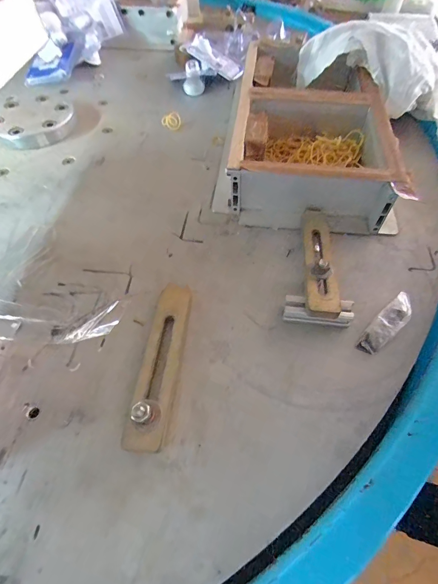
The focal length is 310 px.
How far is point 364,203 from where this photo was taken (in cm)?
33.6

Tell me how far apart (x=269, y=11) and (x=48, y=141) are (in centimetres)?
62.0

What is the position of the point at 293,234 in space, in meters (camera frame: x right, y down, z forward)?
(0.087, -0.066, 0.347)

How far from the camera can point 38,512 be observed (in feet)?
0.735

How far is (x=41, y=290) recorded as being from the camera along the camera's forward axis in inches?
12.89

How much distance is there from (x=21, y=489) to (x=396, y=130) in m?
0.576

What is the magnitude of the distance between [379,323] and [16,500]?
1.063 ft

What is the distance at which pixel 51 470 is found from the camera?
236 mm

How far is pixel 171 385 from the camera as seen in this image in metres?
0.253

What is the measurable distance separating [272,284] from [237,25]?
647 mm

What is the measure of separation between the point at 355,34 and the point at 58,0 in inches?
20.28

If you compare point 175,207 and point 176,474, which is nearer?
point 176,474

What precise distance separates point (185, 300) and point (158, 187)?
0.594 feet

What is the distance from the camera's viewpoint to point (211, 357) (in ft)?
0.904

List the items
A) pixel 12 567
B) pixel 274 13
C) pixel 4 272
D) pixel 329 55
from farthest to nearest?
pixel 274 13 > pixel 329 55 > pixel 4 272 > pixel 12 567

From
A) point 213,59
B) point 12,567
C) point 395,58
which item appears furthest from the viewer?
point 213,59

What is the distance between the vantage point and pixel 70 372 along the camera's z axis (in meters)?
0.277

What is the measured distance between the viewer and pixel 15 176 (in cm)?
43.0

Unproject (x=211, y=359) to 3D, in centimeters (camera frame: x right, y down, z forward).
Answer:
(-0.5, 6.0, 27.4)

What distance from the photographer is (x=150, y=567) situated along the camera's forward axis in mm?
201

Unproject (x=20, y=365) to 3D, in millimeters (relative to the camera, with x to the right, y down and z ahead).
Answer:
(-172, 65, 283)

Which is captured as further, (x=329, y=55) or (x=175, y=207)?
(x=329, y=55)

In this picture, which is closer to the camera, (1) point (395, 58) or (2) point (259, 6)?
(1) point (395, 58)
